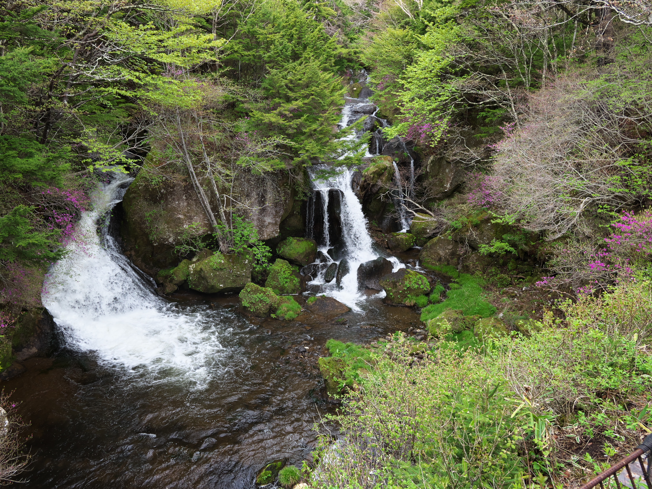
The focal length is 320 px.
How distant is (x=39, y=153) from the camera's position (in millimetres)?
7445

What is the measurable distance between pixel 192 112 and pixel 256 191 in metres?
4.15

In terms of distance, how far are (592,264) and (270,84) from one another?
41.0ft

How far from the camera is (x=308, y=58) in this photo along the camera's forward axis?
14272mm

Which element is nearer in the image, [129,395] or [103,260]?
[129,395]

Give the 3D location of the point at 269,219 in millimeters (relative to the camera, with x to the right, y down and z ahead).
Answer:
(-2692, -1185, 14682)

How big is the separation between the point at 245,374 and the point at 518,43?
14.6 m

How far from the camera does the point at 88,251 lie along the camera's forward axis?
1115 cm

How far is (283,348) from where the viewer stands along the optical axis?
9.77 meters

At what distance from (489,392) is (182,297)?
39.2ft

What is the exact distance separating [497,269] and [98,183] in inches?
656

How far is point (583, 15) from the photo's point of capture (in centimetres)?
1131

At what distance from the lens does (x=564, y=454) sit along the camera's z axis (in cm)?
336

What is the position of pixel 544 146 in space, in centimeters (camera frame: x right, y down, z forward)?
(562, -254, 848)

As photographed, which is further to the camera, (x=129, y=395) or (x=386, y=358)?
(x=129, y=395)

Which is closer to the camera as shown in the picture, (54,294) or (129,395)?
(129,395)

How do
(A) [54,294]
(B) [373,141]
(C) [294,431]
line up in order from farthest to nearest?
(B) [373,141] → (A) [54,294] → (C) [294,431]

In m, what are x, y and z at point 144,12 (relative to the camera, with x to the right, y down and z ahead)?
(-7.60, -9.71, 12.93)

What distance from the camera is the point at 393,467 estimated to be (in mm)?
3632

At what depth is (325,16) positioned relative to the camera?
947 inches

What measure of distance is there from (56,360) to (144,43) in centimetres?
1019

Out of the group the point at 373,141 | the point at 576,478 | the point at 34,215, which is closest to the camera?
the point at 576,478

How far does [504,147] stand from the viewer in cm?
952
